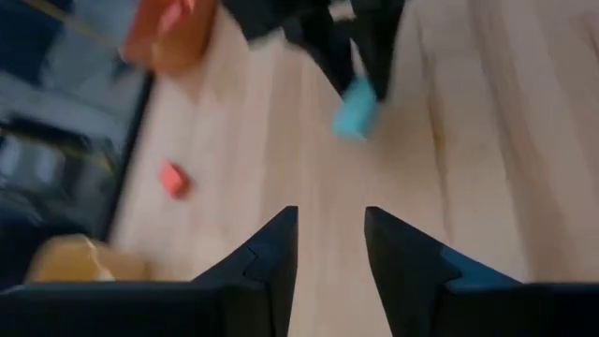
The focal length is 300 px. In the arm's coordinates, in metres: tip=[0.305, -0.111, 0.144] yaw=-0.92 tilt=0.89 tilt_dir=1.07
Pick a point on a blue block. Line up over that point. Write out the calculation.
Blue block: pixel (357, 113)
Going straight down, the gripper lands at: (406, 272)
Gap right in the image ≈ -0.014 m
Gap up in the image ≈ 0.121 m
Image right, in the arm's axes = (cos(yaw), sin(yaw)) = (cos(-0.92), sin(-0.92)) = (0.606, -0.796)
Image up, in the arm's axes = (-sin(yaw), cos(yaw)) = (0.796, 0.606)
Move = gap right × image right + gap up × image up = -0.014 × (0.606, -0.796) + 0.121 × (0.796, 0.606) = (0.088, 0.084) m
Target = tip + move = (0.305, -0.111) + (0.088, 0.084) = (0.393, -0.027) m
Length of the move = √(0.088² + 0.084²) = 0.122 m
Lined up to begin with (within 0.02 m)? 0.122 ≥ 0.02, so no
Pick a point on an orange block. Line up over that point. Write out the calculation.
Orange block: pixel (173, 177)
Going straight down, the gripper lands at: (406, 272)
Gap right in the image ≈ -0.292 m
Gap up in the image ≈ 0.142 m
Image right, in the arm's axes = (cos(yaw), sin(yaw)) = (cos(-0.92), sin(-0.92)) = (0.606, -0.796)
Image up, in the arm's axes = (-sin(yaw), cos(yaw)) = (0.796, 0.606)
Move = gap right × image right + gap up × image up = -0.292 × (0.606, -0.796) + 0.142 × (0.796, 0.606) = (-0.064, 0.318) m
Target = tip + move = (0.305, -0.111) + (-0.064, 0.318) = (0.241, 0.207) m
Length of the move = √((-0.064)² + 0.318²) = 0.324 m
Lined up to begin with (within 0.02 m)? 0.324 ≥ 0.02, so no
